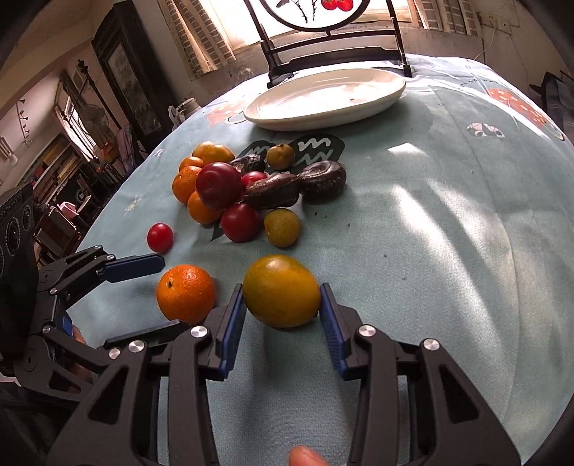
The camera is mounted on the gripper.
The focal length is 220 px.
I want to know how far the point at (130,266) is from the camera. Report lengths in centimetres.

14.4 cm

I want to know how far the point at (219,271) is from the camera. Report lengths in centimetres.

16.5 cm

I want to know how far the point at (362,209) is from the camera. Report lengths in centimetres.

15.6 cm

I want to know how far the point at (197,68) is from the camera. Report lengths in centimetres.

90.4 cm

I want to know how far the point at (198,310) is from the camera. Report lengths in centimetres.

12.9 cm

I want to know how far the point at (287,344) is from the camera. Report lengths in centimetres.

11.3 cm

